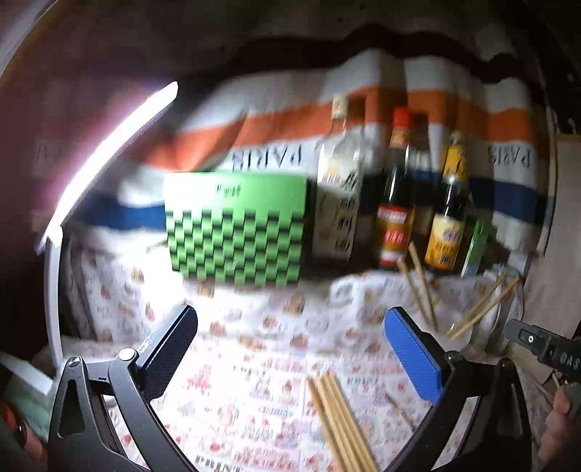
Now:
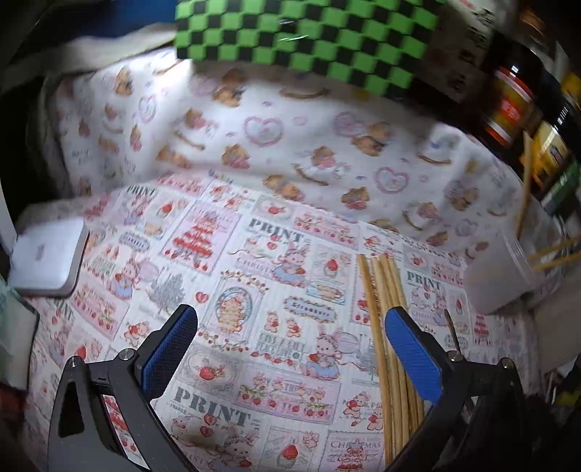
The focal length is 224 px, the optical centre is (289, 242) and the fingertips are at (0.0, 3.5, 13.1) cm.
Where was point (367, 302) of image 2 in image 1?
[314, 403]
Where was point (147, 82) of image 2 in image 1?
[154, 278]
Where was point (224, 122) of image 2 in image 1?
[206, 308]
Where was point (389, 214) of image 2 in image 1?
[325, 344]
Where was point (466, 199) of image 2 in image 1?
[378, 315]
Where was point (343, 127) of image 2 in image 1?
[275, 303]
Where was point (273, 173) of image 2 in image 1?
[242, 336]
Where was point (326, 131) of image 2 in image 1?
[266, 308]
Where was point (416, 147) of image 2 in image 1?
[324, 300]
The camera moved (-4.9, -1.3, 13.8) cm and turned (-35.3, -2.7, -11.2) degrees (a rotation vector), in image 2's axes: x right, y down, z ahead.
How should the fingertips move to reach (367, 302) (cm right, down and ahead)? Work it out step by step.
Match in image 1: (314, 403)
Lens distortion: too large to triangulate
Depth by eye ≈ 18.9 cm
Right of the camera ≈ 7.1 cm
Down from the camera ≈ 5.5 cm
Offset = (right, down, depth) - fingertips = (7.1, 5.5, 18.9) - (0.0, 3.5, 13.1) = (7.1, 2.0, 5.8) cm
Between the fingers? no
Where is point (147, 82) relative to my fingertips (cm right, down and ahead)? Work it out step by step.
Match in image 1: (154, 278)
Lens distortion: too large to triangulate
Depth by eye ≈ 14.5 cm
Right of the camera ≈ -14.1 cm
Down from the camera ≈ -16.0 cm
Offset = (right, down, depth) - fingertips = (-14.1, -16.0, 14.5) - (0.0, 3.5, 13.1) = (-14.1, -19.5, 1.4) cm
Between the fingers? no
